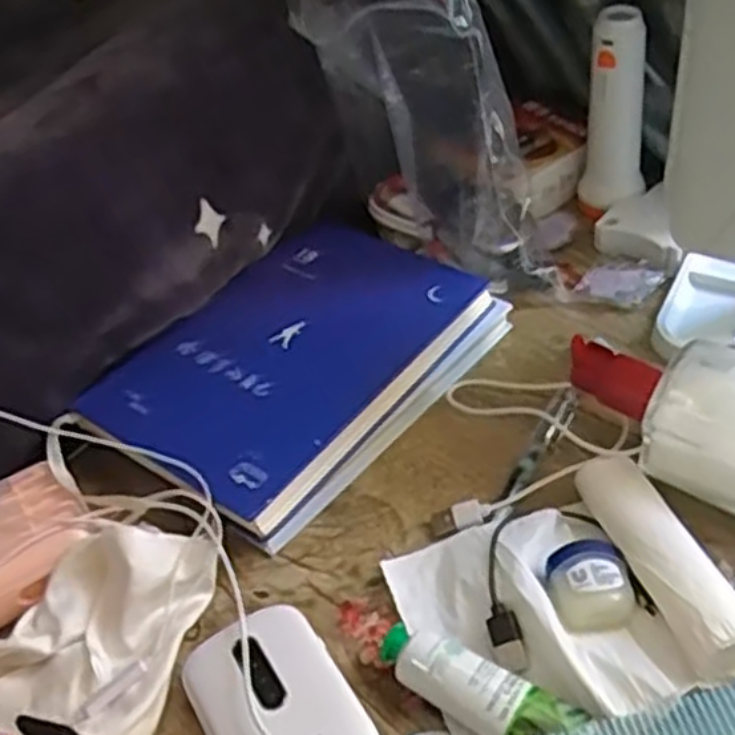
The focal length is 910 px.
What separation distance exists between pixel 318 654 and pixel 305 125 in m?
0.31

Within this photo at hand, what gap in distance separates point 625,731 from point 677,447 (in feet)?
0.44

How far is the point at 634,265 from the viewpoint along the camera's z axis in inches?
22.97

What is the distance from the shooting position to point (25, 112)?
486mm

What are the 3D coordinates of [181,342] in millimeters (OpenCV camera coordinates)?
(-108, -15, 539)

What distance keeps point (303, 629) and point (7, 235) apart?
241 millimetres

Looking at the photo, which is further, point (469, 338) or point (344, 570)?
point (469, 338)

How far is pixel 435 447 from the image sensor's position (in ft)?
1.67

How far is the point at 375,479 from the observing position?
1.640 ft

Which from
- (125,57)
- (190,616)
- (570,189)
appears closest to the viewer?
(190,616)

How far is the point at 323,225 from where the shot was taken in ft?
2.00

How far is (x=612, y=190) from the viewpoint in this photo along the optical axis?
2.025 ft

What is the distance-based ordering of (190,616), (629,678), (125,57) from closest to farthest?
(629,678) < (190,616) < (125,57)

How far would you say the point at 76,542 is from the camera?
1.475ft

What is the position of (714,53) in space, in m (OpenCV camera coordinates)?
(0.166, -0.150, 0.425)

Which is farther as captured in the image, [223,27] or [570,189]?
[570,189]

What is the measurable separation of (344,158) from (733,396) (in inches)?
11.63

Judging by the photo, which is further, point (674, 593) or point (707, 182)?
point (707, 182)

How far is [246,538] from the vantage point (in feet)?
1.53

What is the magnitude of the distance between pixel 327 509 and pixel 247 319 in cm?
12.8

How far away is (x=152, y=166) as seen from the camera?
1.645 ft

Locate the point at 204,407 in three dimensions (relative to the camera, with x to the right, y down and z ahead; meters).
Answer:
(-0.088, 0.021, 0.500)

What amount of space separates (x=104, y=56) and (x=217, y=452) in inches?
8.94
